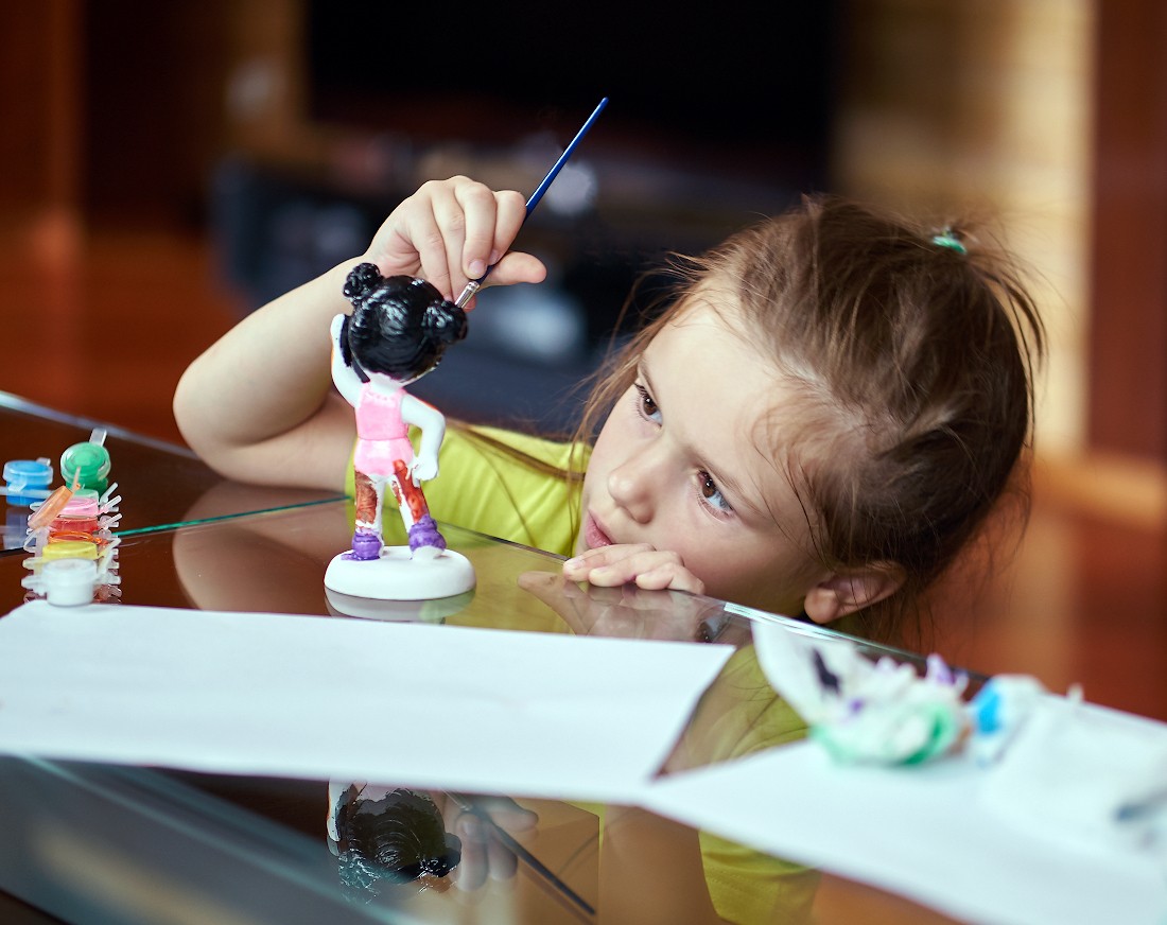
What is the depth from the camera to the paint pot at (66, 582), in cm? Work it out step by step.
Edge pixels: (42, 577), (97, 577)
Actual span across the line of sight ≈ 2.0 cm
Apparent span = 97 - 42 = 55 px
Focal length ≈ 2750 px
Distance from the camera = focal length × actual span / apparent span = 2750 × 2.0 / 55 = 100.0 cm
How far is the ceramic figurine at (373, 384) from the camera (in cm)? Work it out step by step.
Edge pixels: (400, 276), (398, 601)
Actual span across the line of sight ≈ 12.1 cm
Apparent span = √((400 - 398)² + (601 - 276)²) = 325 px
Distance from the camera = focal length × actual span / apparent span = 2750 × 12.1 / 325 = 102.4 cm
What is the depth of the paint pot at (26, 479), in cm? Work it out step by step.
Edge pixels: (3, 477), (53, 477)
Actual span across the line of sight ≈ 2.1 cm
Apparent span = 53 - 3 = 50 px
Distance from the camera = focal length × actual span / apparent span = 2750 × 2.1 / 50 = 115.5 cm
